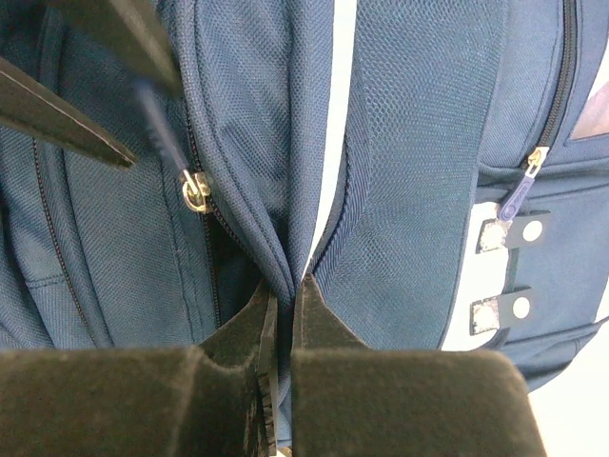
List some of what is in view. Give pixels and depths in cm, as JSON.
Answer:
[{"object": "metal slider", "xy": [195, 190], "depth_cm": 11.1}]

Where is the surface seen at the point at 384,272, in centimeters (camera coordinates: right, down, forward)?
(3.5, 1.9, 16.8)

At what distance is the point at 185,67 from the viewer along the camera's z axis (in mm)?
96

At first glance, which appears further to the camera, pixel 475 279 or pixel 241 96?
pixel 475 279

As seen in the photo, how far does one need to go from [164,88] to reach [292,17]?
0.041m

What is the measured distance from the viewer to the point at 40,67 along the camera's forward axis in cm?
11.2

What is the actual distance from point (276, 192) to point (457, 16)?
9.7 cm

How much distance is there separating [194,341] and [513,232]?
20.0 cm

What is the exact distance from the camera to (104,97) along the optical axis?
11.6 cm

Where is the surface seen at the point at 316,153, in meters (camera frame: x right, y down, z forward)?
(0.003, -0.024, 0.115)

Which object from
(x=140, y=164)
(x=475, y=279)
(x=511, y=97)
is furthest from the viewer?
(x=475, y=279)

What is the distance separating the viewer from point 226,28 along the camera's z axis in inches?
3.98

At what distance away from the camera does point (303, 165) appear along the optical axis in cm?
11.4

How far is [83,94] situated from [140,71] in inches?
1.13

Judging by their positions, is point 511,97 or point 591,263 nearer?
point 511,97

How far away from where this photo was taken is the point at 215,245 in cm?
14.1

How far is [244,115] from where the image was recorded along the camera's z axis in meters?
0.108

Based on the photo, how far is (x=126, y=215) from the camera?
132 mm
